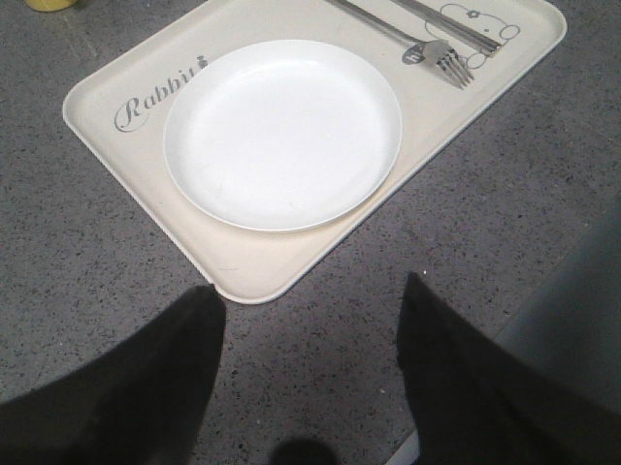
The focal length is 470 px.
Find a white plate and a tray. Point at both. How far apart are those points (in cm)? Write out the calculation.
White plate: pixel (280, 131), depth: about 38.5 cm
Tray: pixel (251, 281), depth: about 32.8 cm
Difference across the image: about 11.5 cm
Depth difference = 38.5 - 32.8 = 5.7 cm
Total distance = sqrt(difference across the image^2 + depth difference^2) = sqrt(11.5^2 + 5.7^2) = 12.8 cm
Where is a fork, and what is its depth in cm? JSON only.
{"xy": [442, 59], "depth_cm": 41.2}
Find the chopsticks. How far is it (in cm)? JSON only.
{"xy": [456, 30], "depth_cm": 43.0}
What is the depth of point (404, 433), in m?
0.28
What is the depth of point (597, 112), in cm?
37.8
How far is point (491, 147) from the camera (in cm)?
36.9
